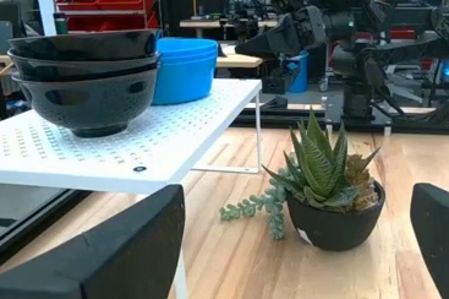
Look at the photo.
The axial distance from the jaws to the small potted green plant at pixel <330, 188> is 23.8 centimeters.
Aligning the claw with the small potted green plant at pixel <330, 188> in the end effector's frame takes 5.0 centimeters to the right and 11.8 centimeters down.
